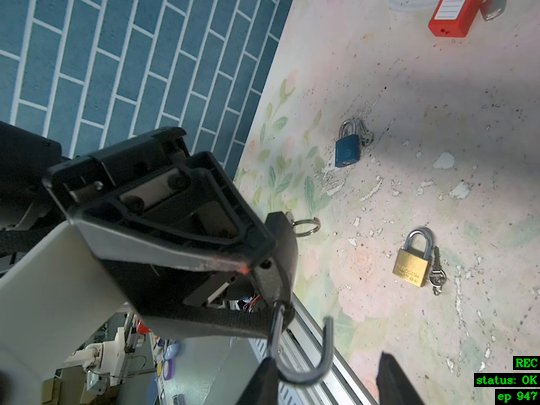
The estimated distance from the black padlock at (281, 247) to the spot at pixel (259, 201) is forty-six centimetres.
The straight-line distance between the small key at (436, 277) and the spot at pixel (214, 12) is sixty-four centimetres.
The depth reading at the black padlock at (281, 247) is twelve centimetres.
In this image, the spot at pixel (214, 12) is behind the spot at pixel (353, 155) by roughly twenty-seven centimetres.
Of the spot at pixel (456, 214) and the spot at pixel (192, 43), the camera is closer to the spot at pixel (456, 214).
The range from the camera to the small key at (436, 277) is twenty-four centimetres.
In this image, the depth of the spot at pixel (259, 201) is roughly fifty-eight centimetres.
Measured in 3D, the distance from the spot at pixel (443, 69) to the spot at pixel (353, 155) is fourteen centimetres.
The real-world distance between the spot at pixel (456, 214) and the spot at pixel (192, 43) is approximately sixty-one centimetres.
